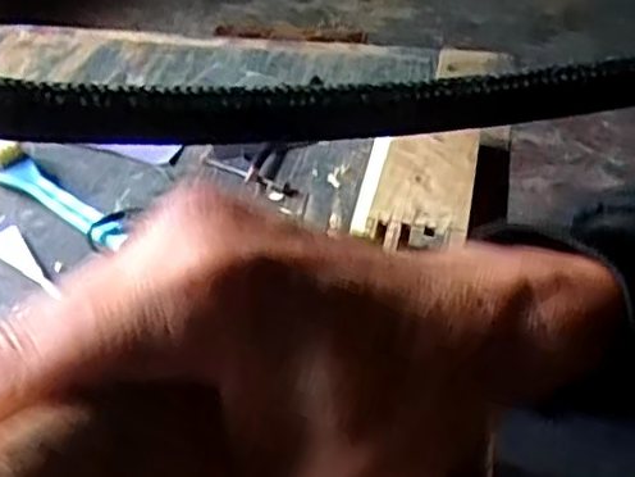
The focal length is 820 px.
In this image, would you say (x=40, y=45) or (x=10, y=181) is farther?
(x=40, y=45)

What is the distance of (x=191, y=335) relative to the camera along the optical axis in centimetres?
17.0

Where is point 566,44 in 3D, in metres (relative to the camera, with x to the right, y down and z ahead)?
(0.514, -0.400, 1.701)

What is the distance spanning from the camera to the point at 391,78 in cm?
79.1

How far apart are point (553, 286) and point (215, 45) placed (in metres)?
0.639

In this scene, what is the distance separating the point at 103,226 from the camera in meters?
0.612

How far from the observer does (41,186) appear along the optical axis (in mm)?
649

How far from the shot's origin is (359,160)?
0.666 m

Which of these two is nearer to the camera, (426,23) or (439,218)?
(439,218)

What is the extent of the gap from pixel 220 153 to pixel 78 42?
0.254m

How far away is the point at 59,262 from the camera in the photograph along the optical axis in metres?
0.600

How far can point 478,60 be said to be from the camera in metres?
0.770

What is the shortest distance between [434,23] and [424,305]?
166.1 centimetres

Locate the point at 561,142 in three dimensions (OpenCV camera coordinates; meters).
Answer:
(0.430, -0.168, 1.455)

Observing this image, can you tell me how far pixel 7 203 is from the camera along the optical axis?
2.156ft

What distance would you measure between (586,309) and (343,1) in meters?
1.766

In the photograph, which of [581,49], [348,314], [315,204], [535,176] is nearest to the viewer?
[348,314]

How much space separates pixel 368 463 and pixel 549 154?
1.342m

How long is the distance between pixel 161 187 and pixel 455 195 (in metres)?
0.235

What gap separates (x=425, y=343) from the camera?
198 mm

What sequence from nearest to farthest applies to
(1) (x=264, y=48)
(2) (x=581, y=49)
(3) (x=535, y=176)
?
(1) (x=264, y=48), (3) (x=535, y=176), (2) (x=581, y=49)

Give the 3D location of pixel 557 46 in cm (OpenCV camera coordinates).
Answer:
(49.1, -39.2, 168.8)

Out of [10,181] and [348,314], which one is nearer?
[348,314]
